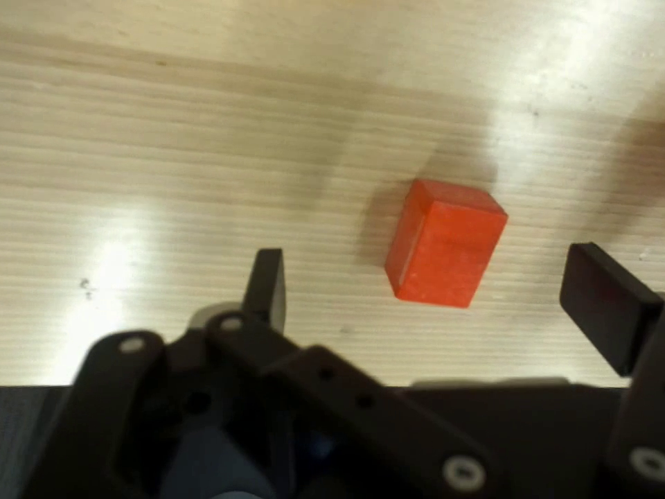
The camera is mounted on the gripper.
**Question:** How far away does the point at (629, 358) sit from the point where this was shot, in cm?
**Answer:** 13 centimetres

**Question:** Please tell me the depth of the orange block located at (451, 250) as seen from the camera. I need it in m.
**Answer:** 0.18 metres

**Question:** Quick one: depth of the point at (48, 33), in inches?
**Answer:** 6 inches

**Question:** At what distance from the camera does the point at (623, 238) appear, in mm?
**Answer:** 204 millimetres

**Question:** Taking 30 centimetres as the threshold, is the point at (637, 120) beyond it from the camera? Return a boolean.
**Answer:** False

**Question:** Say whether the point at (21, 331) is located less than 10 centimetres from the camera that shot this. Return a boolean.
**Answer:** False

